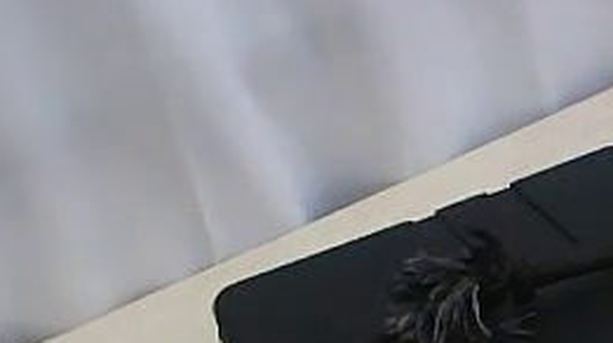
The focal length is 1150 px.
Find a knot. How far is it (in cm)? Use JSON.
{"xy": [461, 306], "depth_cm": 43.0}
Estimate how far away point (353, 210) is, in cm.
74.3
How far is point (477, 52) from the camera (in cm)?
75.5
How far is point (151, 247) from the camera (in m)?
0.707
